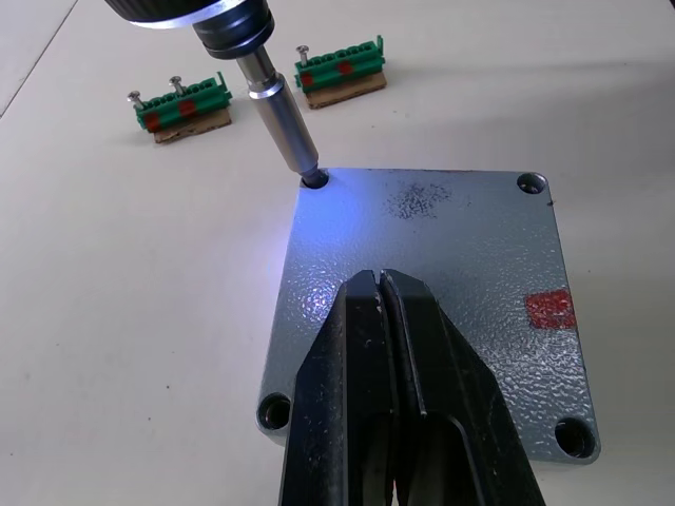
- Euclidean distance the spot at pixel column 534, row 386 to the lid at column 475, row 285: 27 mm
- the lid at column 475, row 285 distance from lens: 104 mm
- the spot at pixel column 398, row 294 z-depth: 84 mm
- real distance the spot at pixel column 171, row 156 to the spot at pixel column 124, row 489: 152 mm
